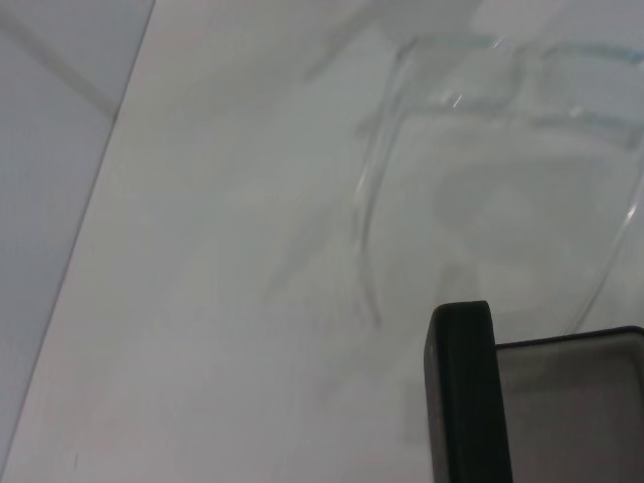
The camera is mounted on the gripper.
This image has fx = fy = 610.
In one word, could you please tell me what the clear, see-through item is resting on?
Table
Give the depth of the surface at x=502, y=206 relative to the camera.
325 millimetres
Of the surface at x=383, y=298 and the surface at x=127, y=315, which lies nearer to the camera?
the surface at x=383, y=298
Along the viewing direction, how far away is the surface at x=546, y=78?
344 millimetres
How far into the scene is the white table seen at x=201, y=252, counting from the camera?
417 millimetres
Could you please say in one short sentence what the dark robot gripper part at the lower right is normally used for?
It is normally used for grasping and holding objects.
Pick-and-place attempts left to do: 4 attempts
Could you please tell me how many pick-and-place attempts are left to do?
4 attempts
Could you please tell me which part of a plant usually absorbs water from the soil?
The roots
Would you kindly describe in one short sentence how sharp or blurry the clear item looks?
The clear item looks soft and slightly blurry.
